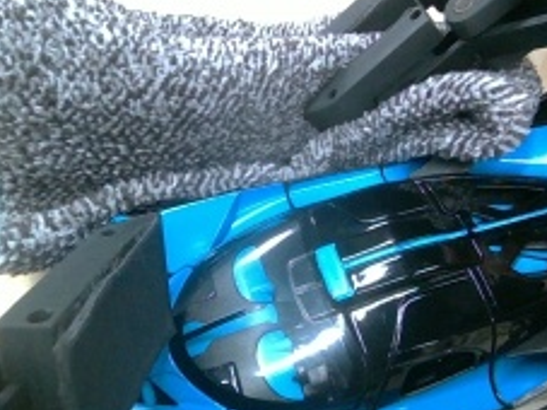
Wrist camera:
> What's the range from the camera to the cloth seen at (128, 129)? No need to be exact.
Roughly 12cm from the viewpoint.
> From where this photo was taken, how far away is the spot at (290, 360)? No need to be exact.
10cm.
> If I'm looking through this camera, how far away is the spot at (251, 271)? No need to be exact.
Depth: 11cm.
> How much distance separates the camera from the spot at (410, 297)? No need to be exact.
The depth is 10cm.
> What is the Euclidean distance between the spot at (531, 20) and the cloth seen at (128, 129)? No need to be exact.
Close to 9cm.
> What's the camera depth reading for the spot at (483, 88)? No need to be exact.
11cm or so.
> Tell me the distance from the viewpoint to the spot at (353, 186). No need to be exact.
The spot at (353, 186) sits about 12cm away.
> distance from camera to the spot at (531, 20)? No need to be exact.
That's 11cm.
